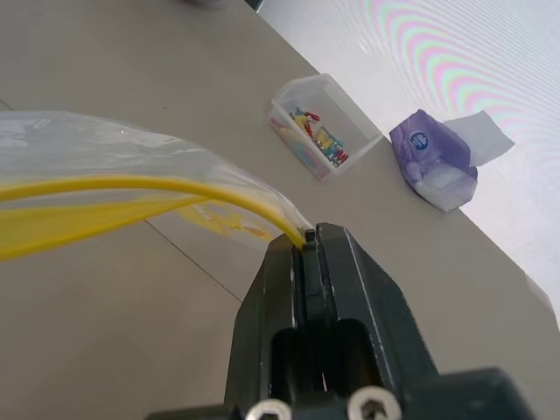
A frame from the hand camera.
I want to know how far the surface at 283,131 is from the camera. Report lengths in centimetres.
34.8 cm

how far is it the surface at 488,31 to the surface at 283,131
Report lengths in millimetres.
459 mm

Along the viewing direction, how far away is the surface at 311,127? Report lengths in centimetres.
39.2 cm

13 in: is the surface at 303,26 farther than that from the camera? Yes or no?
yes

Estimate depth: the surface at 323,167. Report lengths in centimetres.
34.3 cm

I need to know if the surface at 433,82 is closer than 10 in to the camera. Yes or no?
no

